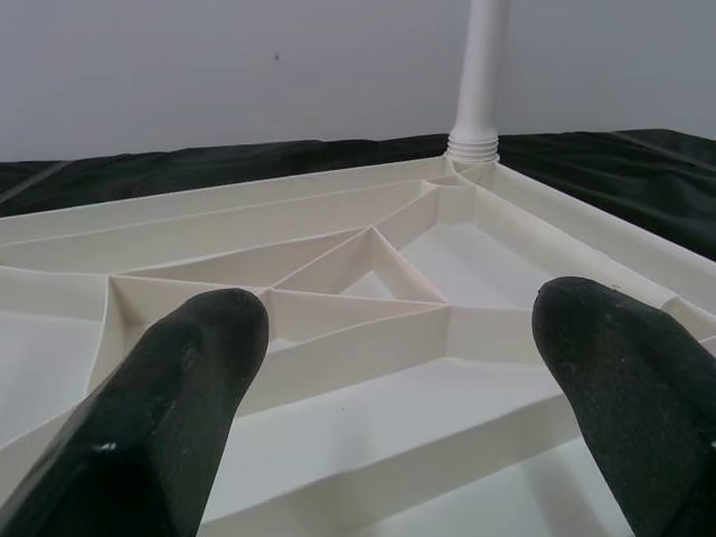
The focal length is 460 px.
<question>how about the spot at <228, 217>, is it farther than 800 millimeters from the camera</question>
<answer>No.</answer>
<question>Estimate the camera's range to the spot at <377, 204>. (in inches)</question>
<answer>Around 14.3 inches.</answer>
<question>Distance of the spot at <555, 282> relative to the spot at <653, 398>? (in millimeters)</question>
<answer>Approximately 34 millimeters.</answer>
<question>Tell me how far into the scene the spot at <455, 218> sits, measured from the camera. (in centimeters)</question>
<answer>The depth is 37.5 centimeters.</answer>
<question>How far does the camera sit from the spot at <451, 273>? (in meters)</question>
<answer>Depth: 0.311 meters.</answer>
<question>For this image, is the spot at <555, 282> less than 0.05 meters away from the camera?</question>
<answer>No.</answer>
